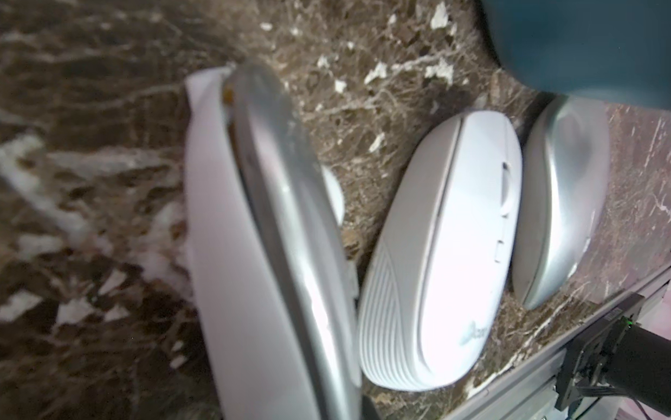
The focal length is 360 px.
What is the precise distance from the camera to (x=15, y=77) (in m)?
0.056

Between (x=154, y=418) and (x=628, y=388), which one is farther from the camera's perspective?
(x=628, y=388)

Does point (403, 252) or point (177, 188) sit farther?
point (403, 252)

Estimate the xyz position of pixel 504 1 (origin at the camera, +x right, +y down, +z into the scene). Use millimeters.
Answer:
(50, -59, 115)

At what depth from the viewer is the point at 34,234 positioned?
63 mm

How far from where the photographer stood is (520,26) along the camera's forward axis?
119 mm

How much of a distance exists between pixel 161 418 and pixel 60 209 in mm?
58

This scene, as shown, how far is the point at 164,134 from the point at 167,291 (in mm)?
34

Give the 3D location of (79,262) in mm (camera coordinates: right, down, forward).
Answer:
(-52, 10, 69)

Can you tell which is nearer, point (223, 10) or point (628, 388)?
point (223, 10)

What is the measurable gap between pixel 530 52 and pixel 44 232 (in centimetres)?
14.2

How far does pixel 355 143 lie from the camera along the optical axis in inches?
4.30

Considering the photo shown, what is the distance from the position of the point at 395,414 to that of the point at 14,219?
0.168 meters

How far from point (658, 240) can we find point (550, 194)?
0.411 m

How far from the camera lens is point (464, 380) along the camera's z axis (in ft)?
0.708

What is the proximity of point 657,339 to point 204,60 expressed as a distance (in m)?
0.487

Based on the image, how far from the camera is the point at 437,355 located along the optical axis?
11.9 cm

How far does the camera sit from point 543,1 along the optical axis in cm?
10.9

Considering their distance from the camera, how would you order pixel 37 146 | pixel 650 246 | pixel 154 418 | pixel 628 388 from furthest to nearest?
pixel 650 246 → pixel 628 388 → pixel 154 418 → pixel 37 146

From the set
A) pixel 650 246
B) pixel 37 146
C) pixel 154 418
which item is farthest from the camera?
pixel 650 246

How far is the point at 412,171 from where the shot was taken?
0.121 m

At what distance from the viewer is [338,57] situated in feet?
0.318

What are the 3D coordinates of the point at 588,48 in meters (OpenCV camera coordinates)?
(0.073, -0.044, 0.113)
